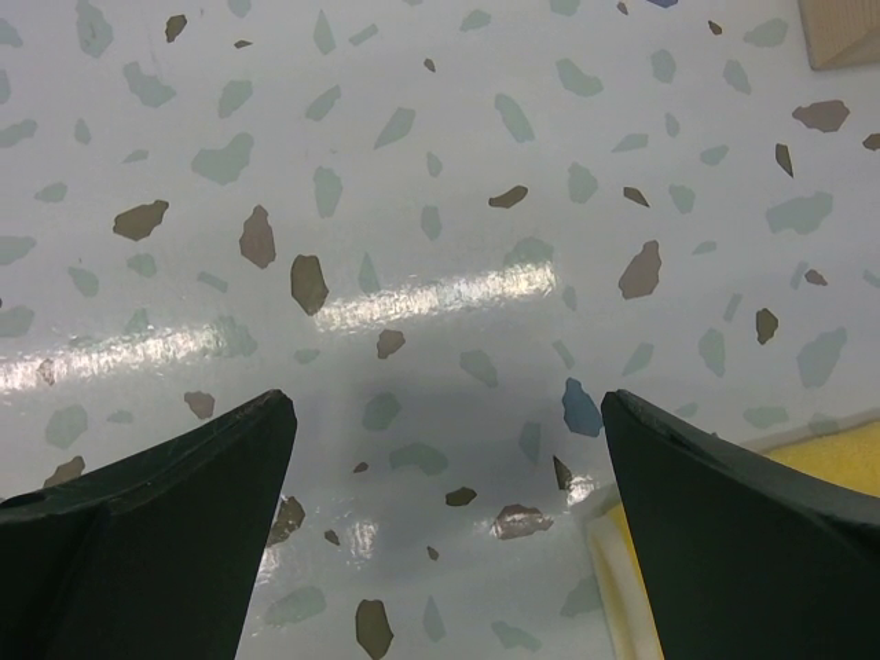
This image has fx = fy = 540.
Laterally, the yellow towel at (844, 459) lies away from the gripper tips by 13.2 centimeters right.
